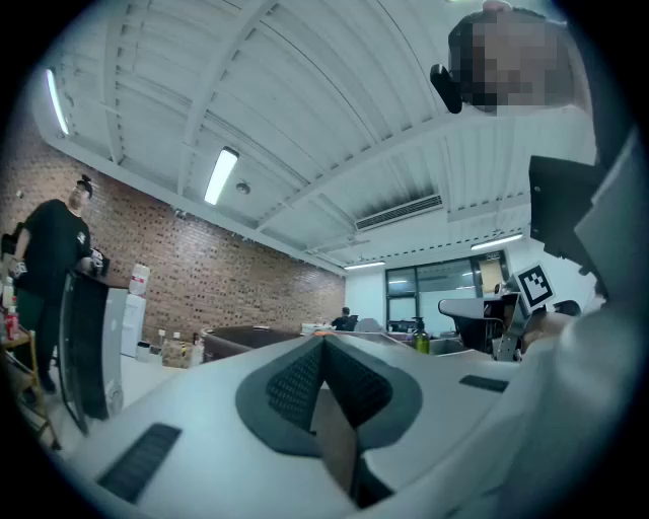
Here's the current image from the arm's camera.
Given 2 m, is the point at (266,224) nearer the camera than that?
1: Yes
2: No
2: No
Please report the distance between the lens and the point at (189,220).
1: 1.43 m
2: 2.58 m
2: 2.58 m
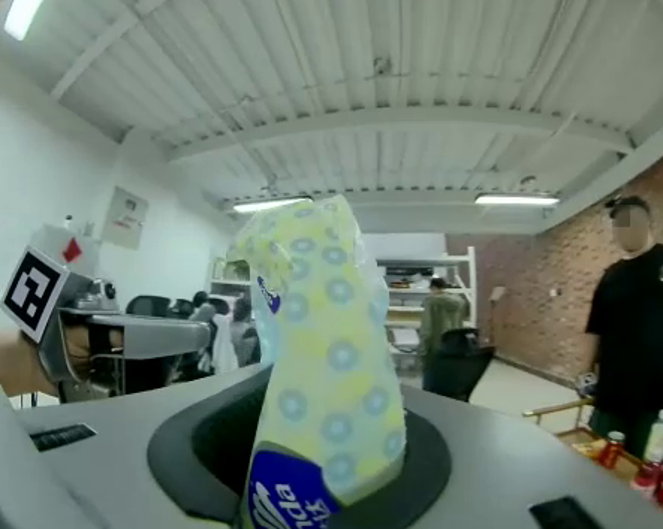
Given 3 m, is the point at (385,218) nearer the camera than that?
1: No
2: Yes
1: No
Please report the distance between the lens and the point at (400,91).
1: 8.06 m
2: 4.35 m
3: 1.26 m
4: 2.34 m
4: 2.34 m
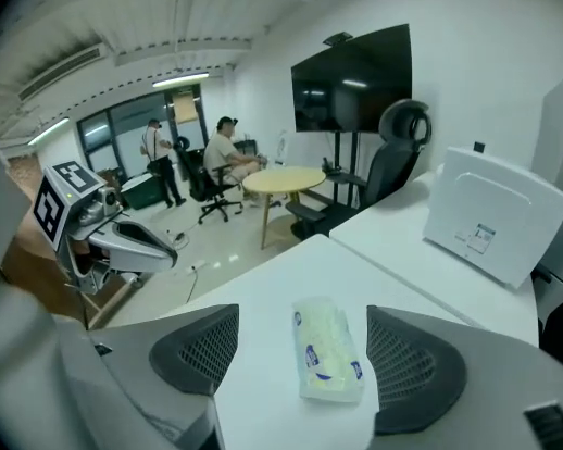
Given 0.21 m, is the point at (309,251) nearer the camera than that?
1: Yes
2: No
2: No
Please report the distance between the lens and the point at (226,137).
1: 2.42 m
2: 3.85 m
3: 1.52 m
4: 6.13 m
1: 2.42 m
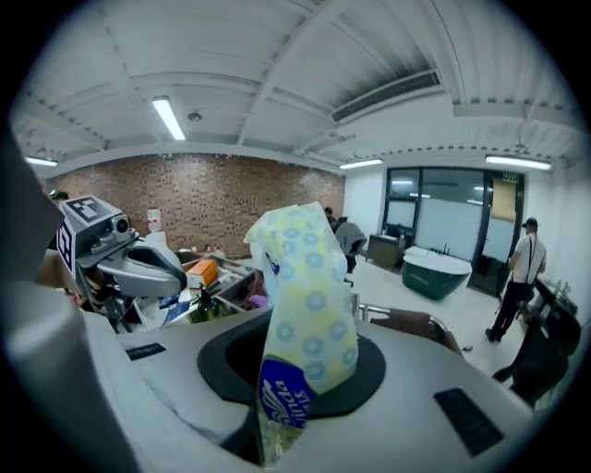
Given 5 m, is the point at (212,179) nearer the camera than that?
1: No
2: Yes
2: Yes
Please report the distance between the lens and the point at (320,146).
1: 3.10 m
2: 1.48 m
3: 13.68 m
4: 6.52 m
1: 3.10 m
